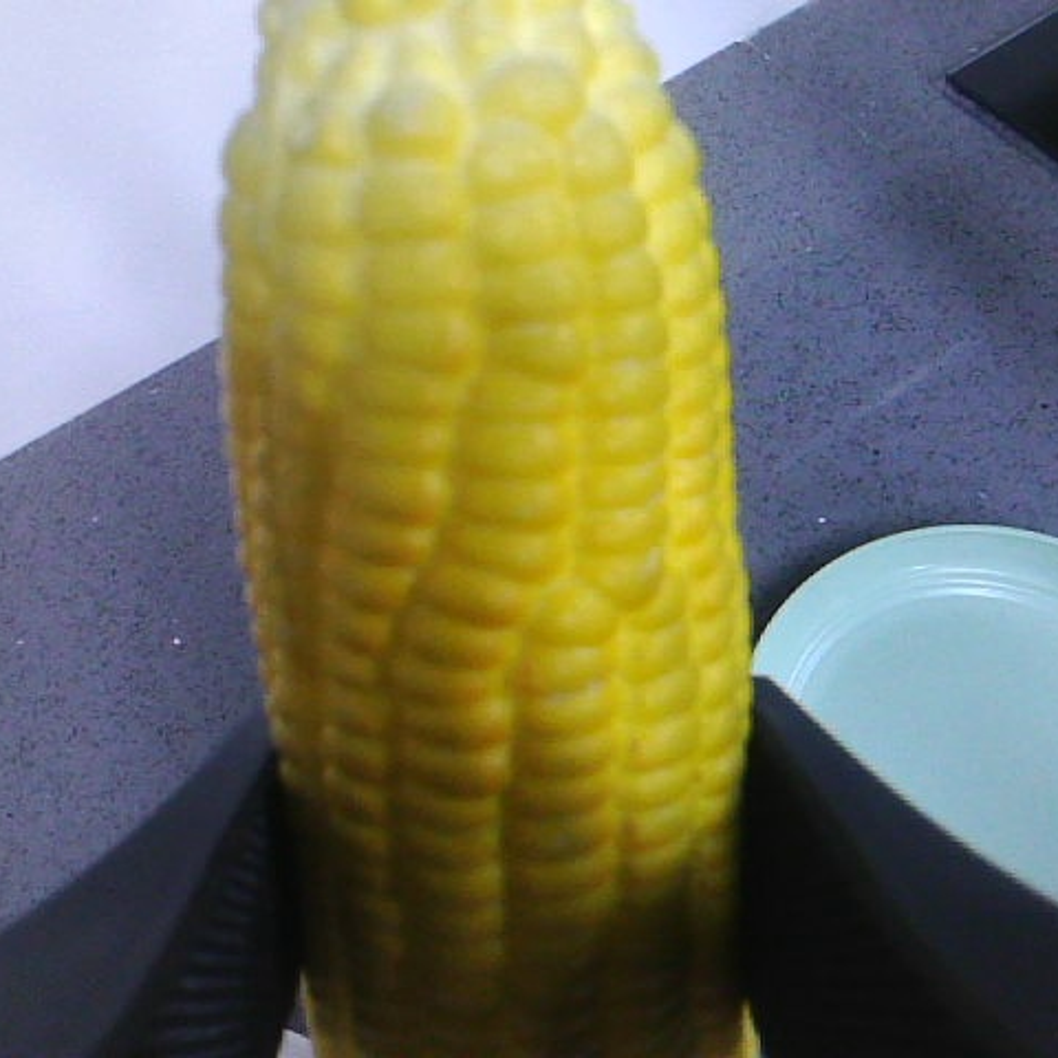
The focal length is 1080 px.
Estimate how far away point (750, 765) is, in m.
0.103
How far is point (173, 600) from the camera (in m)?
0.506
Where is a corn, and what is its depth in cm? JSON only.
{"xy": [479, 391], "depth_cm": 8.1}
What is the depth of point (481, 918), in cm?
7.3
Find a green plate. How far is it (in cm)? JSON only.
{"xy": [1021, 684], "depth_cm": 43.0}
